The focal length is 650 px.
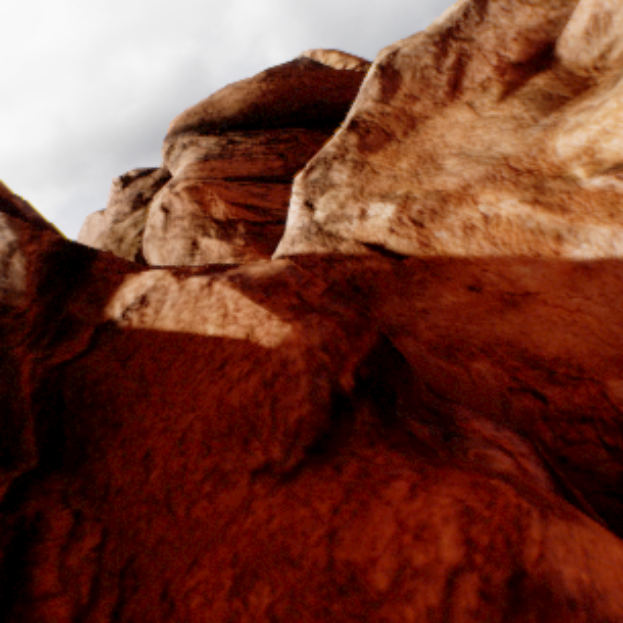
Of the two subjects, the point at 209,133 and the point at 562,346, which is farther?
the point at 209,133

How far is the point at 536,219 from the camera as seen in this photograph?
6659 mm

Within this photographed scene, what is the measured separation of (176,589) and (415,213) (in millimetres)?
5139

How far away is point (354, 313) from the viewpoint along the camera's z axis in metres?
4.48

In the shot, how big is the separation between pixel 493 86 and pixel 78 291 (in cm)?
542

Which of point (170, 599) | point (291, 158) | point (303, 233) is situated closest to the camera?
point (170, 599)

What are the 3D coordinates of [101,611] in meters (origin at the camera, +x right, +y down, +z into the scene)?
(-0.99, 1.40, 2.99)

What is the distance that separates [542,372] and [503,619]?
3.59 metres

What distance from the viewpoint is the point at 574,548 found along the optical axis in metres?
3.08

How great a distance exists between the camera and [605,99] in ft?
22.9

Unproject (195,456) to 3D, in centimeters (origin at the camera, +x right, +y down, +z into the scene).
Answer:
(-66, 80, 359)

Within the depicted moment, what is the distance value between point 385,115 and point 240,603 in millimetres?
6772

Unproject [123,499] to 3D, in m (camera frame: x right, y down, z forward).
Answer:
(-1.06, 1.04, 3.57)

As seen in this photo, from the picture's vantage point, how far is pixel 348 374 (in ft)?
13.4

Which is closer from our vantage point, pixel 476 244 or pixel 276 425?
pixel 276 425

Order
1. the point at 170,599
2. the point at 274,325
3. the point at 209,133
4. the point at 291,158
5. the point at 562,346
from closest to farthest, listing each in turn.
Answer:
1. the point at 170,599
2. the point at 274,325
3. the point at 562,346
4. the point at 291,158
5. the point at 209,133

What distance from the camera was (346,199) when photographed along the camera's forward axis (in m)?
7.90

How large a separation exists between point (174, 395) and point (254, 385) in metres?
0.55

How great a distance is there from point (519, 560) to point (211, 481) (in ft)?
4.97

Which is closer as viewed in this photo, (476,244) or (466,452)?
(466,452)

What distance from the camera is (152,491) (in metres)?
3.53

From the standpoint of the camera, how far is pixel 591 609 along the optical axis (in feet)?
9.49

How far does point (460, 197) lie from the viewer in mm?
7187
